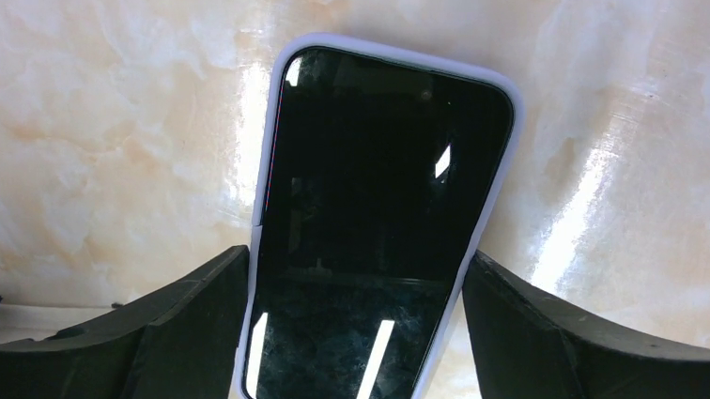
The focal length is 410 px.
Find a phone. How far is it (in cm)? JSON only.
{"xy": [371, 198], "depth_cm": 12.8}
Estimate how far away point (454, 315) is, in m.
0.161
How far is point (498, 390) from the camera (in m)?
0.105
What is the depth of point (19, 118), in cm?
17.3
